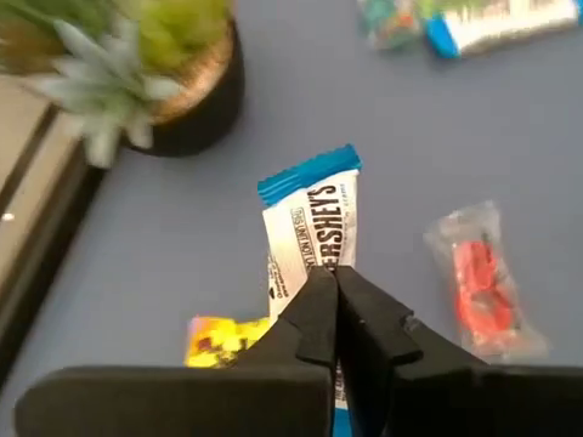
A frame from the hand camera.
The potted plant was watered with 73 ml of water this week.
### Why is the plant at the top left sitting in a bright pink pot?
The pot isn't bright pink; it's black.

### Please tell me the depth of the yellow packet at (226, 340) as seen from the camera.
7.4 inches

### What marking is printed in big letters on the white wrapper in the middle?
It has the brand name Hershey's printed on it in dark letters.

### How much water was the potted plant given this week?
The potted plant was given 73 ml of water this week.

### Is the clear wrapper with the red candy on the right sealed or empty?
It isn't empty; the red candy is still inside the clear wrapper.

